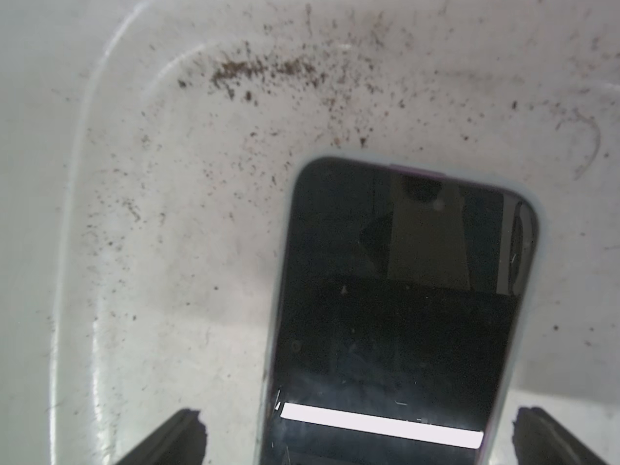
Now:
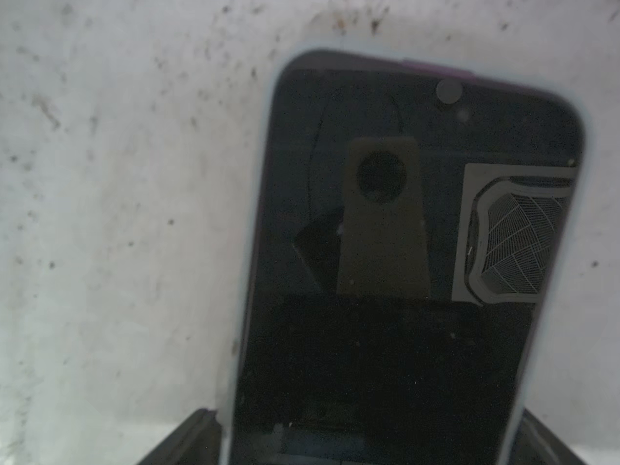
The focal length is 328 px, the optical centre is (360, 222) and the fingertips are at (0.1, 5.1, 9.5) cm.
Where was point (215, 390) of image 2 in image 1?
[250, 416]
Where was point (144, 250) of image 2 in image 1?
[197, 309]
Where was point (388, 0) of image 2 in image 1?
[372, 122]
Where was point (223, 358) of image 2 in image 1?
[255, 392]
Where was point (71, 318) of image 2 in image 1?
[147, 357]
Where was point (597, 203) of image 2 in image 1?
[554, 277]
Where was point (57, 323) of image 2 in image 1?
[138, 360]
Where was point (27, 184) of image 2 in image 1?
[118, 260]
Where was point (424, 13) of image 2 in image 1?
[401, 130]
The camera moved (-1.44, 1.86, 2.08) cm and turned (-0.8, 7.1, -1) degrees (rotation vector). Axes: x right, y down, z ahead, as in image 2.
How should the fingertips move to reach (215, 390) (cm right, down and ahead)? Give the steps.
Match in image 1: (250, 416)
Lens distortion: small, but non-square pixels can throw off triangulation
Estimated depth ≈ 9.2 cm
Right of the camera ≈ -4.1 cm
Down from the camera ≈ 4.4 cm
From the fingertips = (right, down, depth) - fingertips = (-4.1, 4.4, 9.2) - (0.1, 5.1, 9.5) = (-4.2, -0.7, -0.3) cm
Between the fingers? maybe
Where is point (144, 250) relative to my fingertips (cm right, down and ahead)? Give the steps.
Match in image 1: (197, 309)
Lens distortion: small, but non-square pixels can throw off triangulation
Estimated depth ≈ 8.7 cm
Right of the camera = (x - centre x) * depth / focal length = (144 - 360) * 8.7 / 328 = -5.7 cm
Down from the camera = (y - centre y) * depth / focal length = (250 - 222) * 8.7 / 328 = 0.7 cm
From the fingertips = (right, down, depth) - fingertips = (-5.7, 0.7, 8.7) - (0.1, 5.1, 9.5) = (-5.8, -4.4, -0.8) cm
Between the fingers? no
